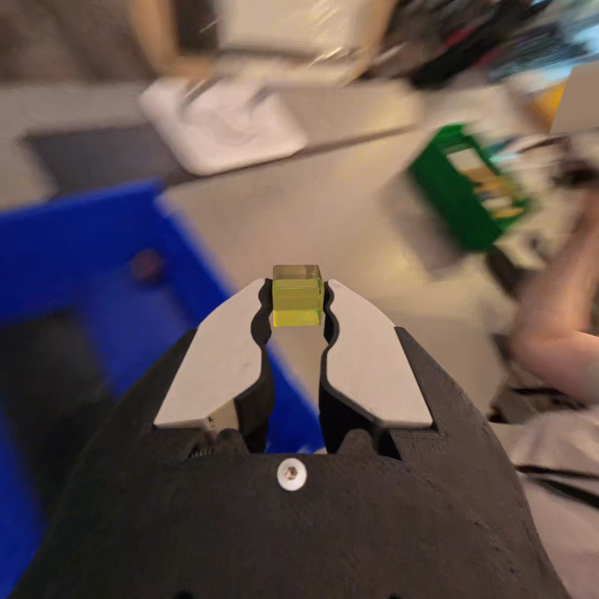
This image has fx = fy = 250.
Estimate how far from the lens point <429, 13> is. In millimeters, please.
Estimated at 3584 millimeters.
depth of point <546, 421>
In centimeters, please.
Roughly 42.0 centimeters.
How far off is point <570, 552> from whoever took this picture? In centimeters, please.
The depth is 29.1 centimeters.
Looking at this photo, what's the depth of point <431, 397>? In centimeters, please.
Its depth is about 6.9 centimeters.
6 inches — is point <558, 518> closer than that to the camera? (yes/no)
No
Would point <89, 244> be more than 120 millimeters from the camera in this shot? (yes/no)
Yes
